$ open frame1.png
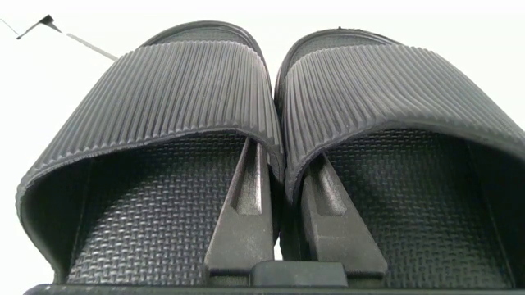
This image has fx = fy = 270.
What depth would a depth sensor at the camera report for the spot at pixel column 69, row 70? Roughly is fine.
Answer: Approximately 1.5 meters.
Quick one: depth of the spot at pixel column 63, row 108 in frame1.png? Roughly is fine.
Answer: Approximately 1.4 meters.
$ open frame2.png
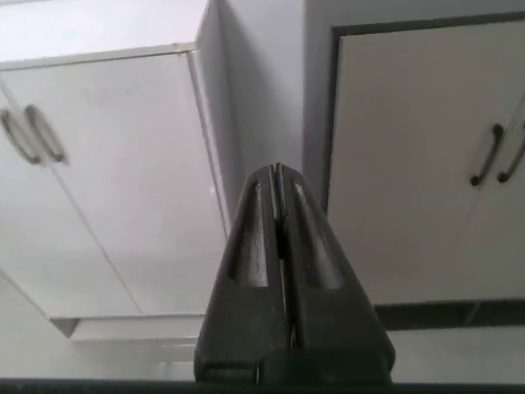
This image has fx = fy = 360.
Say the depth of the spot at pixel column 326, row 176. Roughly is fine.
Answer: Approximately 0.7 meters.
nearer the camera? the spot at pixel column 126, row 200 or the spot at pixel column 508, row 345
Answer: The spot at pixel column 126, row 200.
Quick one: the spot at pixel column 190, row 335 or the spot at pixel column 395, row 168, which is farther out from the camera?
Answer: The spot at pixel column 190, row 335.
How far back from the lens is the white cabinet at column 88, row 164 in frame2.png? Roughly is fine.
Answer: Approximately 0.7 meters.
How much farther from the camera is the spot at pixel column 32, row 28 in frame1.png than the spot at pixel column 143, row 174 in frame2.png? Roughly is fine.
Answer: 1.0 meters.
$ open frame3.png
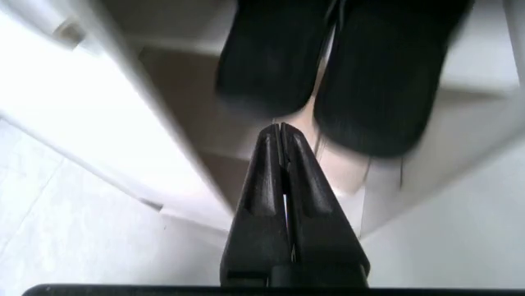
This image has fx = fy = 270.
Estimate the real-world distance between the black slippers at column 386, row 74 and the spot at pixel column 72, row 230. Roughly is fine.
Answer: Approximately 1.0 meters.
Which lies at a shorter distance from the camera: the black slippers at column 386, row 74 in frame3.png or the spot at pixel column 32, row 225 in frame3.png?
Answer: The black slippers at column 386, row 74 in frame3.png.
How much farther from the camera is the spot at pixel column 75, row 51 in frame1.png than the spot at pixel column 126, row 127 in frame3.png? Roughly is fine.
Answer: 1.3 meters.
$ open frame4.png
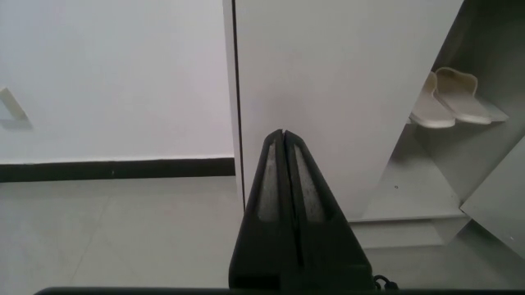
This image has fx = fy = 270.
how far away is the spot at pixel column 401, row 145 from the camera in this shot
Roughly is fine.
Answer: Approximately 0.8 meters.
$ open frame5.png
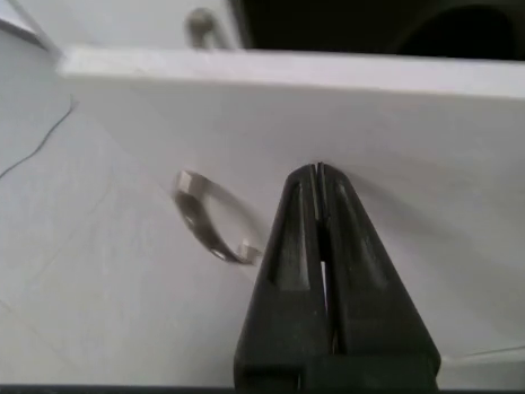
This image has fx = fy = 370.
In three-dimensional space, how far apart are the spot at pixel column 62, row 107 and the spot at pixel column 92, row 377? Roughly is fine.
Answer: Approximately 0.9 meters.
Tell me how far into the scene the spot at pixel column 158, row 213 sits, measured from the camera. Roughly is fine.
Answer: Approximately 1.1 meters.
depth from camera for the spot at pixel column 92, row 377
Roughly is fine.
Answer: Approximately 1.0 meters.
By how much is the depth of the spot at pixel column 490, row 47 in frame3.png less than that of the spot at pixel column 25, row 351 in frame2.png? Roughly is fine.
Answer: 0.8 meters.
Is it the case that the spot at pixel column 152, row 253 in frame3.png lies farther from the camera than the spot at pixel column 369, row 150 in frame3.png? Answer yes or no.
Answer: Yes.
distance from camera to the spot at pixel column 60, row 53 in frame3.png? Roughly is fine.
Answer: Approximately 0.2 meters.
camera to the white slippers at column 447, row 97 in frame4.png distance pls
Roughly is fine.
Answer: Approximately 0.6 meters.
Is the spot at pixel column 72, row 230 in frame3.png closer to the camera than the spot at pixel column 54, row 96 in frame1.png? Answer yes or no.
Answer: Yes.
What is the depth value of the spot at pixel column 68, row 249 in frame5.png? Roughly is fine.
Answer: Approximately 1.1 meters.
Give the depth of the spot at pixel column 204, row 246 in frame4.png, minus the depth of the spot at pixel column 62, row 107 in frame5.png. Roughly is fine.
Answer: -0.6 meters.
